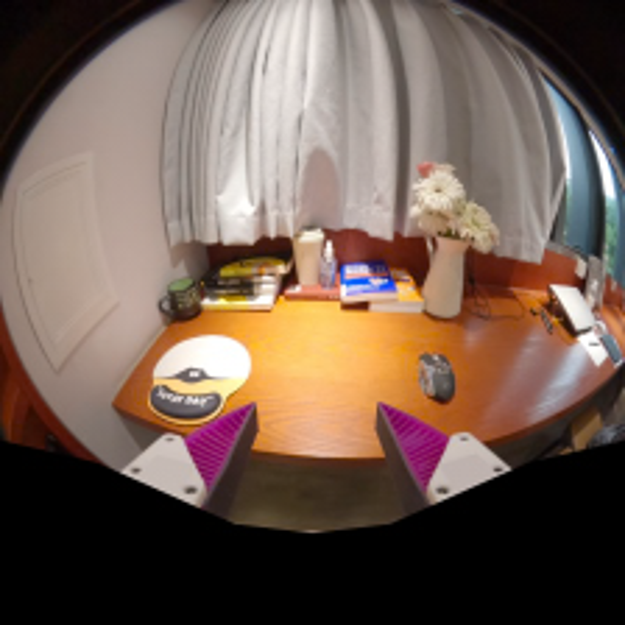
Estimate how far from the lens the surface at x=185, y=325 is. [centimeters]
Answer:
60.8
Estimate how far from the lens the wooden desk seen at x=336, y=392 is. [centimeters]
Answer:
42.0
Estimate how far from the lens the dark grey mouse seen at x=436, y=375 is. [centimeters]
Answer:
38.8
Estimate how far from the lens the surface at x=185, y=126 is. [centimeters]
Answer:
44.7
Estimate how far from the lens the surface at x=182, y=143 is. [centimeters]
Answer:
47.4
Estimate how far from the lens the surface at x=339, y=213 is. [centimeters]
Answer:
65.4
